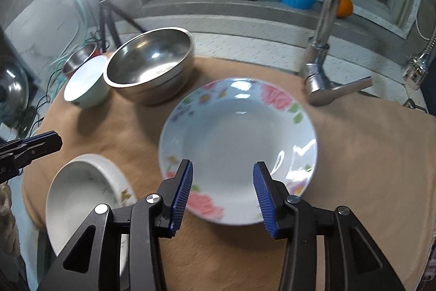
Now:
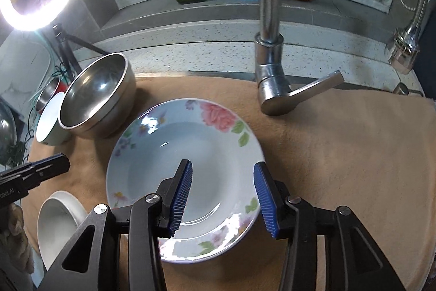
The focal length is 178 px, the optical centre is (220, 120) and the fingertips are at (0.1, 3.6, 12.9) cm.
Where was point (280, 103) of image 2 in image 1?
[324, 95]
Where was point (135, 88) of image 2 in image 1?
[193, 63]
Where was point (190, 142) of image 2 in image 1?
[247, 117]
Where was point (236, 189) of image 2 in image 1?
[287, 159]
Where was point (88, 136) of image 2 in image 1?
[135, 100]
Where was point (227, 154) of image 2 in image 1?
[282, 129]
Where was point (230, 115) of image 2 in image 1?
[287, 98]
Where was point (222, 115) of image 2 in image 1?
[280, 97]
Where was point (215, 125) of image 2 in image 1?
[273, 104]
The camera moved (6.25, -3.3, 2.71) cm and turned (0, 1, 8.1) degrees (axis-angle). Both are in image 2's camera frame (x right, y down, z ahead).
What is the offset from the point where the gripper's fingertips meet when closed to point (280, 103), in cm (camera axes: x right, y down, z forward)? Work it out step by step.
Same point in image 1: (324, 95)
Lens distortion: too large to triangulate
Depth ≈ 17.9 cm
Right of the camera ≈ 6.3 cm
Down from the camera ≈ -1.8 cm
Offset = (right, down, depth) − fingertips = (6.3, -1.8, 17.9) − (0.1, 3.6, 12.9) = (6.2, -5.4, 5.0) cm
Between the fingers? no
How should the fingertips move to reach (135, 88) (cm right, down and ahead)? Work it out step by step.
Same point in image 1: (193, 63)
Lens distortion: too large to triangulate
Depth ≈ 22.5 cm
Right of the camera ≈ -11.9 cm
Down from the camera ≈ -4.5 cm
Offset = (right, down, depth) − fingertips = (-11.9, -4.5, 22.5) − (0.1, 3.6, 12.9) = (-12.0, -8.1, 9.6) cm
Between the fingers? no
